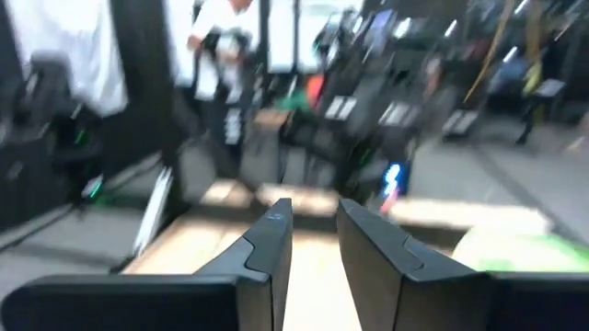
Which one is farther, camera-wise: the point at (444, 196) or the point at (168, 154)? Answer in a sentence. For the point at (444, 196) versus the point at (168, 154), the deeper object is the point at (444, 196).
Tell me the distance from the viewpoint to the point at (559, 27). Report lengths in centimetres. Answer in a sentence. Looking through the camera, the point at (559, 27) is about 355.7 cm away.
how far away is the point at (447, 301) from the point at (459, 106)
Report lengths in centimetres. Answer in a sentence. A straight line from the point at (459, 106) to the point at (447, 301) would be 37.3 cm long.
